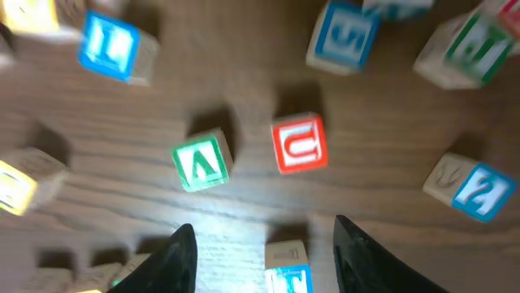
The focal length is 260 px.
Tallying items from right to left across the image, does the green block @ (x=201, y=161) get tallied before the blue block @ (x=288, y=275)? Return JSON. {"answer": "no"}
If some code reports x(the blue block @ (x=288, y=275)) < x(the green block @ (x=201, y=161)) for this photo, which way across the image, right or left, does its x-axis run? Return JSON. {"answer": "left"}
